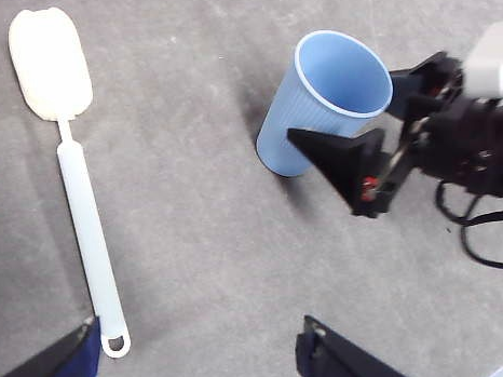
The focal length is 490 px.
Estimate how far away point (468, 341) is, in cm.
43.4
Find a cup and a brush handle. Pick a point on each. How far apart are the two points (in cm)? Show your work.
Cup: pixel (336, 88), depth ~ 42.5 cm
Brush handle: pixel (69, 152), depth ~ 37.7 cm
Gap across the image ~ 22.7 cm
Depth gap = 42.5 - 37.7 = 4.8 cm
Distance = sqrt(gap across the image**2 + depth gap**2) = sqrt(22.7**2 + 4.8**2) = 23.2 cm
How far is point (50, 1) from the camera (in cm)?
47.1
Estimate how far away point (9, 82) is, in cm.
41.6
